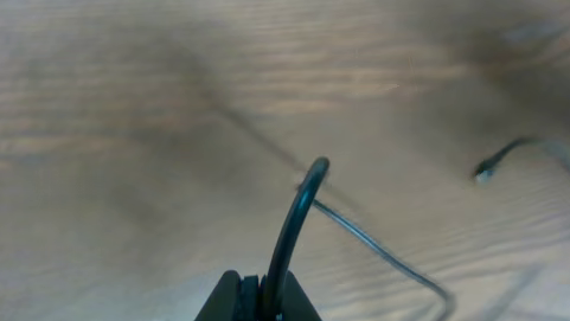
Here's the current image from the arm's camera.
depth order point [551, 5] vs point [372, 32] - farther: point [551, 5]
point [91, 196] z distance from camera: 11in
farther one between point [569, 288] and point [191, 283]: point [569, 288]
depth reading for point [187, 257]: 11in
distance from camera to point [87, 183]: 11in
